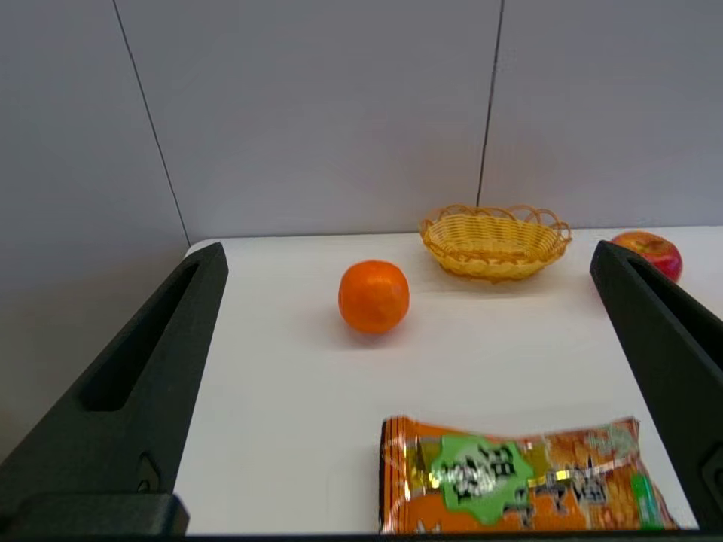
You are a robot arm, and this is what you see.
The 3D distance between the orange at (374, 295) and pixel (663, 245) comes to 0.32 m.
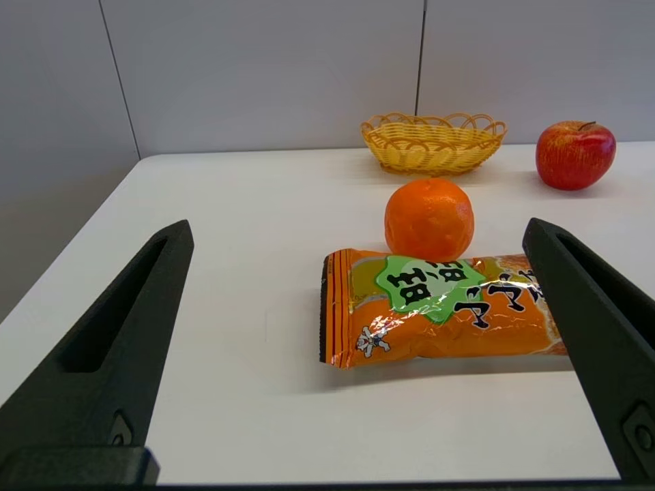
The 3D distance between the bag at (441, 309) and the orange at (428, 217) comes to 0.09 m.
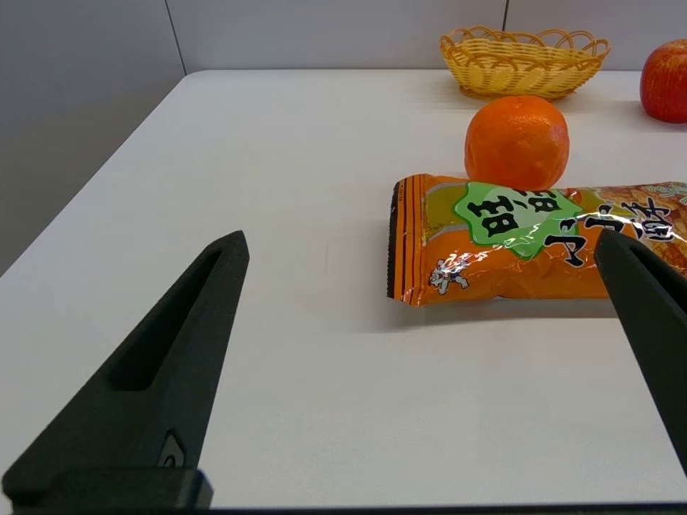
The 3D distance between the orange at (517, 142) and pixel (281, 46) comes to 0.40 m.
